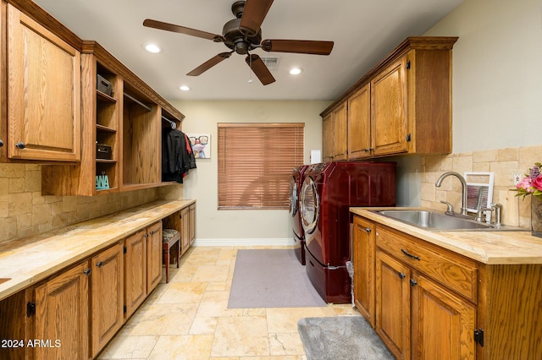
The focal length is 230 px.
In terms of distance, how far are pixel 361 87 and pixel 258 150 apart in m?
1.96

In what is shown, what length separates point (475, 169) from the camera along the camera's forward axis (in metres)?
1.69

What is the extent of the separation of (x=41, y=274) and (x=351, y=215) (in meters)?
2.22

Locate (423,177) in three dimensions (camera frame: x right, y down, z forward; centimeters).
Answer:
(149, -2, 225)

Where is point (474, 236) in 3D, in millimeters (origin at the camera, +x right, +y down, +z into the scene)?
(1053, 291, 1188)

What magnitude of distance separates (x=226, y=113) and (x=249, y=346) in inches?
133

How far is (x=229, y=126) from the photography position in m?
4.00

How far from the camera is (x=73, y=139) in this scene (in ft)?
5.45

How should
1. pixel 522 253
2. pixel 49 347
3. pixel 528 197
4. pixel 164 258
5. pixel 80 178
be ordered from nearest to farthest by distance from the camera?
pixel 522 253 → pixel 49 347 → pixel 528 197 → pixel 80 178 → pixel 164 258

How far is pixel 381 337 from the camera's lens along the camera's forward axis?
1653 millimetres

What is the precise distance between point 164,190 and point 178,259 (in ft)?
4.58

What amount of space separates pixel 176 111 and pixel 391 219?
339 cm

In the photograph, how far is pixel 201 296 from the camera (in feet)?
7.83

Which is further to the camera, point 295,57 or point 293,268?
point 293,268

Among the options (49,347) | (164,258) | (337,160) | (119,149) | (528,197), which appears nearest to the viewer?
(49,347)

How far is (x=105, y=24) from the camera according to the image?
1985mm

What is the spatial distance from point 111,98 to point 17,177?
884mm

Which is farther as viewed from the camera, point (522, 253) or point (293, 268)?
point (293, 268)

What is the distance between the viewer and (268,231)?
13.3 feet

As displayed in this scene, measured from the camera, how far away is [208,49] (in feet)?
7.73

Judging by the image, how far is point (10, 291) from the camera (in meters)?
0.91

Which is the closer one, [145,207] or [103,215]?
[103,215]

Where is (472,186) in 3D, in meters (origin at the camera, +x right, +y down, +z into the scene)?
(1.47, 0.05, 1.68)
